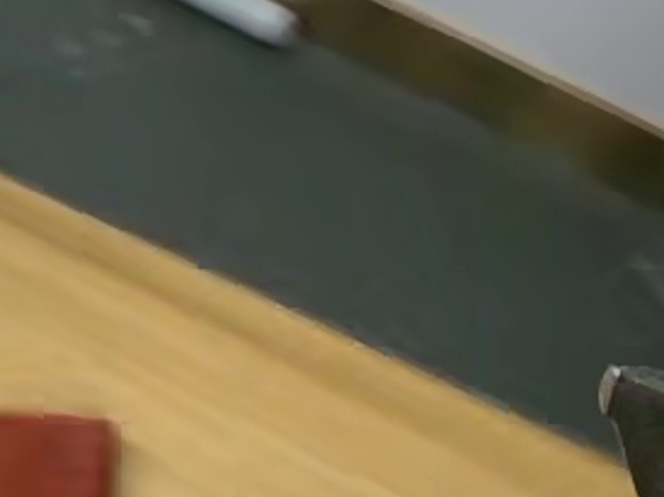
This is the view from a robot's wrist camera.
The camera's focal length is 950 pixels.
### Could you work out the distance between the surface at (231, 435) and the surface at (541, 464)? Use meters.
0.072m

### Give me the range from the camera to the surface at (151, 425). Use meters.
0.216m

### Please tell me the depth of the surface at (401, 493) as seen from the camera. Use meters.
0.217m

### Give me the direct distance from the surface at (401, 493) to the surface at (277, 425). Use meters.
0.032m

